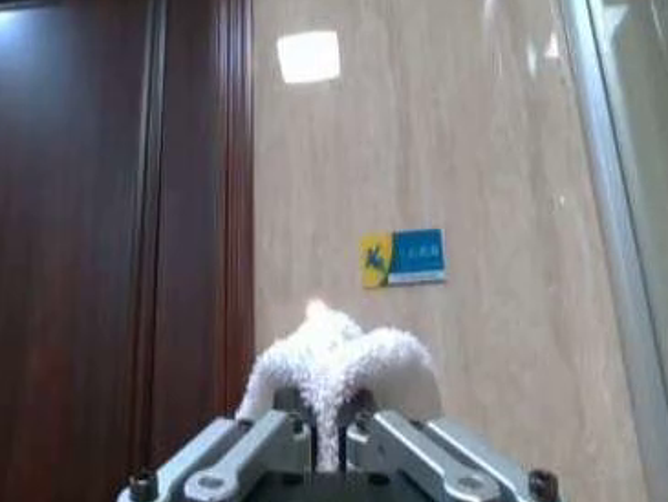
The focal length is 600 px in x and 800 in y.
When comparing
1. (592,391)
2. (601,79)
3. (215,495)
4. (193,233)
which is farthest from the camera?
(193,233)

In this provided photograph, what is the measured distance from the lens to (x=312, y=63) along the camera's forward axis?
0.960m

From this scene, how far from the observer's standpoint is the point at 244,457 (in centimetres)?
14.5

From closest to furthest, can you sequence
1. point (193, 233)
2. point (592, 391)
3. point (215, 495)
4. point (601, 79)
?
point (215, 495) → point (592, 391) → point (601, 79) → point (193, 233)

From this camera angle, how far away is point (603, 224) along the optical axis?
87.1 cm

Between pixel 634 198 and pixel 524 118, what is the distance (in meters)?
0.175

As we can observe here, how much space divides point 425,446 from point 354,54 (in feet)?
2.804

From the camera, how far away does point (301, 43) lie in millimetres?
971

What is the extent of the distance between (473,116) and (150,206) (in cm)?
54.9

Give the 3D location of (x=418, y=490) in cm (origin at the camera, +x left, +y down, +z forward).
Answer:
(-2.0, 4.2, 14.6)

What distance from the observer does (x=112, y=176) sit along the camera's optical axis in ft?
3.388

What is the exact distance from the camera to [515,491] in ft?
0.437

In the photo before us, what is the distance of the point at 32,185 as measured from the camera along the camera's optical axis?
1.035 m

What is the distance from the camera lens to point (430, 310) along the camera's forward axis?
85.1cm

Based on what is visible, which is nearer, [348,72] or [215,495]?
[215,495]

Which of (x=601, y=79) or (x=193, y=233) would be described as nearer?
(x=601, y=79)

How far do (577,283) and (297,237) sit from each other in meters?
0.397

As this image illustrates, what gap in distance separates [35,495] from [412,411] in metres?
0.883

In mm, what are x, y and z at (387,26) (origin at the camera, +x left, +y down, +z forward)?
(-85, -279, 973)

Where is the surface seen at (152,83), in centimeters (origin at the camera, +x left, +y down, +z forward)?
(34.0, -23.6, 107.8)

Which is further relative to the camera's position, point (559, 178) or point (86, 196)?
point (86, 196)

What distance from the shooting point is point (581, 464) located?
31.17 inches

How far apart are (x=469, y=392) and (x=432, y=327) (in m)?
0.081
